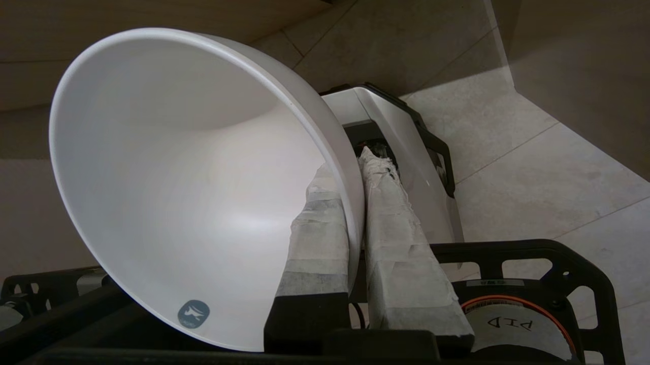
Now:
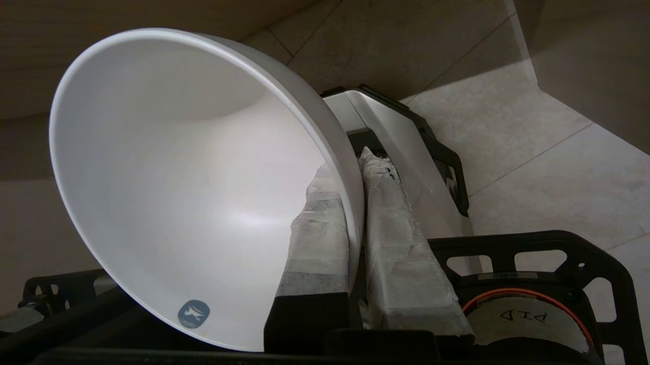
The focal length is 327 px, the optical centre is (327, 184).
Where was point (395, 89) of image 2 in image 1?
[394, 88]
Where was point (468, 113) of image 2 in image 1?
[456, 110]
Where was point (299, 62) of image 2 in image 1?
[309, 61]
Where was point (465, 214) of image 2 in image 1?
[451, 195]
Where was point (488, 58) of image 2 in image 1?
[474, 63]
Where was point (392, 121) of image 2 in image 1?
[392, 114]
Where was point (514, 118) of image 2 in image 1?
[494, 116]
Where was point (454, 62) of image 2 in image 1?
[445, 66]
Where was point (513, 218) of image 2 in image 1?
[493, 203]
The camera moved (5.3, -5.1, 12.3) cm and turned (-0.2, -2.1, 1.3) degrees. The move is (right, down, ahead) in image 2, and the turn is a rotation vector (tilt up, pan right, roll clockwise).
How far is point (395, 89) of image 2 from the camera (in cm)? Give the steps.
Same point in image 1: (394, 88)
Lens distortion: small
Corrected for the turn = (394, 88) rotated by (0.2, 2.1, -1.3) degrees = (404, 84)
Disparity in x = 404 - 395 = 9 px, too small to triangulate
Depth by eye ≈ 92.1 cm
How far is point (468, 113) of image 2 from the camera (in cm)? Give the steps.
Same point in image 1: (456, 110)
Lens distortion: small
Corrected for the turn = (456, 110) rotated by (0.2, 2.1, -1.3) degrees = (468, 105)
Disparity in y = 105 - 113 = -8 px, too small to triangulate
Depth by eye ≈ 88.2 cm
